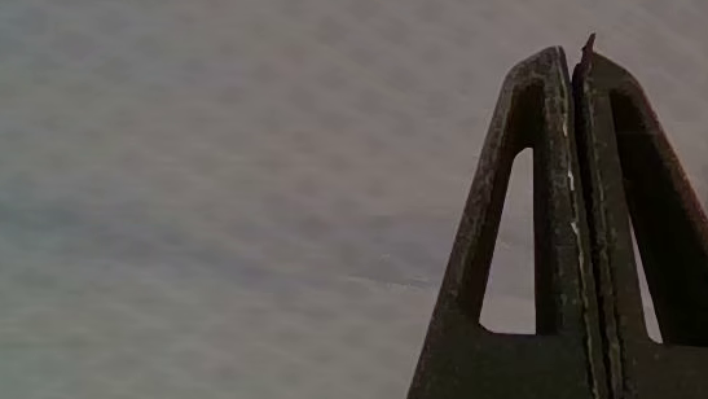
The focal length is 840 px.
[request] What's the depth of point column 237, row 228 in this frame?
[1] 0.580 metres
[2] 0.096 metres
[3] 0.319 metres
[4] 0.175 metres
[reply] [4] 0.175 metres
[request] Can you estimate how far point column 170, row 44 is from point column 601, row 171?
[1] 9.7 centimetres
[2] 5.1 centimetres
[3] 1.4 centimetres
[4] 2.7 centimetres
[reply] [1] 9.7 centimetres
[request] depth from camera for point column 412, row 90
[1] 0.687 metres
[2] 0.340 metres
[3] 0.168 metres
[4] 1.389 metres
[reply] [3] 0.168 metres
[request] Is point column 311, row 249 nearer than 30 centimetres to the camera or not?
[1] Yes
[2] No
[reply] [1] Yes
